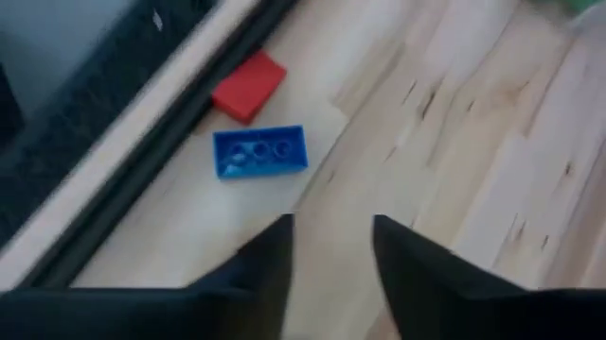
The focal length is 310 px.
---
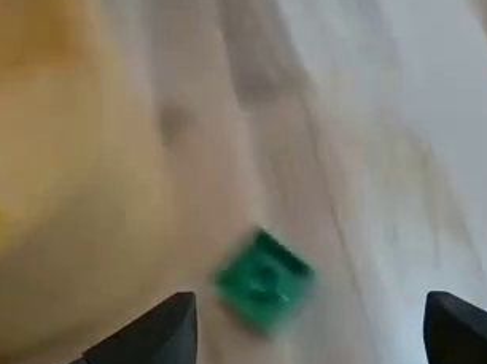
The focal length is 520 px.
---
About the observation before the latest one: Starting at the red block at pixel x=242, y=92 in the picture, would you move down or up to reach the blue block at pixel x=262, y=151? Down
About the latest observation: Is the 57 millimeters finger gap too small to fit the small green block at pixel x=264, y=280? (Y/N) N
